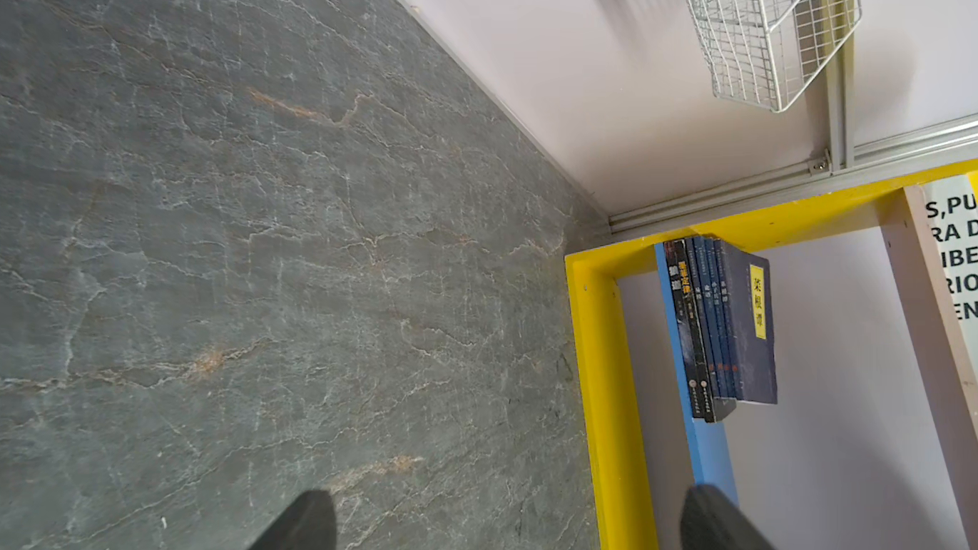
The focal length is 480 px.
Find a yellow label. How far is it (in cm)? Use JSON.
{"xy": [755, 270], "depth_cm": 64.9}
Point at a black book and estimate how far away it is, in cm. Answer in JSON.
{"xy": [670, 245], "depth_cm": 61.3}
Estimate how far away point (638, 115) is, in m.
0.716
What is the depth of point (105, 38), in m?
0.259
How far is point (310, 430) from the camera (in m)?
0.312
